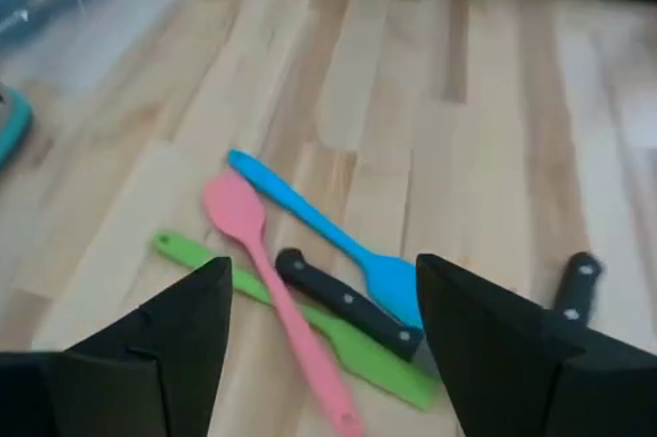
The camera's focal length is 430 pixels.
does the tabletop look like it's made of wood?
yes, it looks like wood
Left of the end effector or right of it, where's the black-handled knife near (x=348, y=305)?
right
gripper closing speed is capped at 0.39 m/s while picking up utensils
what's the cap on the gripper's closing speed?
0.39 m/s
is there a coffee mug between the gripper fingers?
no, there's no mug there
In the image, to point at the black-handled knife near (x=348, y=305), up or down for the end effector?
down
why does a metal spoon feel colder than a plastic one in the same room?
metal conducts heat away from your hand faster than plastic does.
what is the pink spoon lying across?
the pink spoon is lying across the green utensil and a black handle.
